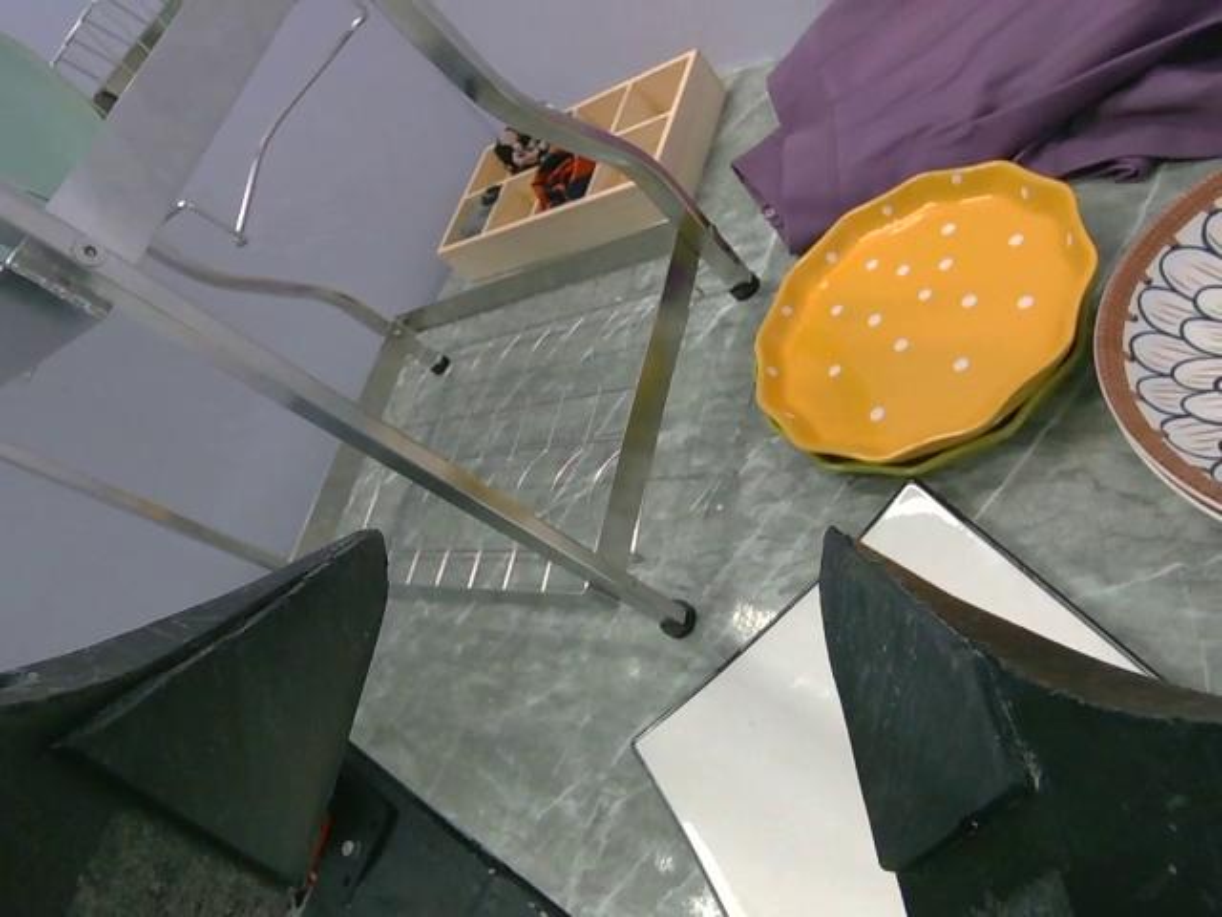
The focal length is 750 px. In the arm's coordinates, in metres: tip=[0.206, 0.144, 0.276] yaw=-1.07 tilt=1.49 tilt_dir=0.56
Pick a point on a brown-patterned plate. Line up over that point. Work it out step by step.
Brown-patterned plate: at (1159, 314)
Where the gripper would land: (1001, 776)
Gap right in the picture ~ 0.126 m
Gap up in the picture ~ 0.180 m
Picture right, in the arm's axes = (cos(yaw), sin(yaw)) = (cos(-1.07), sin(-1.07)) = (0.480, -0.877)
Picture up, in the arm's axes = (-sin(yaw), cos(yaw)) = (0.877, 0.480)
Move = gap right * picture right + gap up * picture up = 0.126 * (0.480, -0.877) + 0.180 * (0.877, 0.480) = (0.218, -0.024) m
Goal = tip + move = (0.206, 0.144) + (0.218, -0.024) = (0.424, 0.120) m
Length of the move = sqrt(0.218**2 + (-0.024)**2) = 0.219 m
Lined up before moving (within 0.02 m)? 0.219 >= 0.02, so no
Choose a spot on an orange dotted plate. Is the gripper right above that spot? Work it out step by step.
Orange dotted plate: at (930, 310)
Where the gripper would land: (1001, 776)
Gap right in the picture ~ 0.032 m, ignoring height (the point only appears left of the landing spot because of the viewpoint)
Gap up in the picture ~ 0.241 m
Picture right, in the arm's axes = (cos(yaw), sin(yaw)) = (cos(-1.07), sin(-1.07)) = (0.480, -0.877)
Picture up, in the arm's axes = (-sin(yaw), cos(yaw)) = (0.877, 0.480)
Move = gap right * picture right + gap up * picture up = 0.032 * (0.480, -0.877) + 0.241 * (0.877, 0.480) = (0.227, 0.088) m
Goal = tip + move = (0.206, 0.144) + (0.227, 0.088) = (0.433, 0.232) m
Length of the move = sqrt(0.227**2 + 0.088**2) = 0.243 m
Lined up (within 0.02 m)? 0.243 >= 0.02, so no
